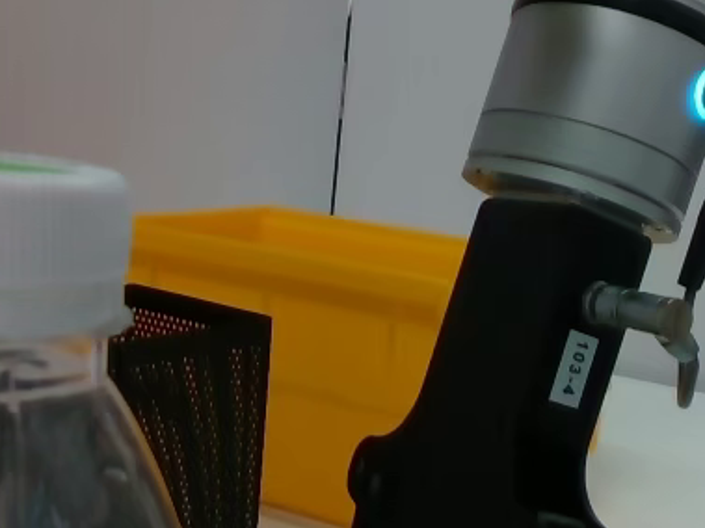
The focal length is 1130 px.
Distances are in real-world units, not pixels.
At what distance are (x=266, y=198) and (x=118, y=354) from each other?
515 mm

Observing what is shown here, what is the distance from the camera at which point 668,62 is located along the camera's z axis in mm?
273

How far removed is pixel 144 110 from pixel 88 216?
60.4 centimetres

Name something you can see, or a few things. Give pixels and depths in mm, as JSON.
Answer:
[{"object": "pen holder", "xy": [194, 437], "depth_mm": 377}, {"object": "bottle", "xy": [0, 491], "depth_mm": 134}]

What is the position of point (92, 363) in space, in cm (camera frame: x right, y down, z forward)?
(-3.1, 1.2, 14.0)

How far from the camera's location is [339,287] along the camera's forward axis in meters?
0.47

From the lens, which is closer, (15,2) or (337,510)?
(337,510)

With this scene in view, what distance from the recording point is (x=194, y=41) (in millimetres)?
756

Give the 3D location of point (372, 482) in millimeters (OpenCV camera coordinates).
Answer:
(5, 58, 297)

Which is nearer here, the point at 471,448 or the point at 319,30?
the point at 471,448

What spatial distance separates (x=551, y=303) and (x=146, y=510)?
149 millimetres

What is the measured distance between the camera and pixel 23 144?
64.2 cm

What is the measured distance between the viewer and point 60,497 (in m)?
0.14

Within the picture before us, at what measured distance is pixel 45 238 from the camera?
12.9 cm

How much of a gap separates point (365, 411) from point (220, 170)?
0.36m

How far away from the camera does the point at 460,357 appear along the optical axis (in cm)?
28.4

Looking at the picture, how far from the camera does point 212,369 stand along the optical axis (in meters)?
0.38

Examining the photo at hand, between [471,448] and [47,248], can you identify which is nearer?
[47,248]
